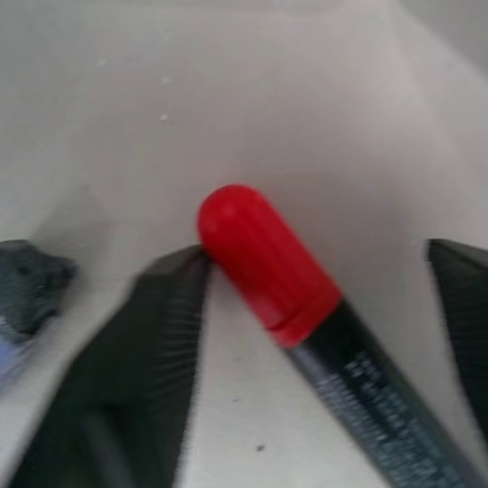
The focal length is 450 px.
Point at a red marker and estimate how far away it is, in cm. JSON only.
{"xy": [315, 318], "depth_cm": 9.7}
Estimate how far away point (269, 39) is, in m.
0.11
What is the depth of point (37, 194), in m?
0.10
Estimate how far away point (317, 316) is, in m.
0.10
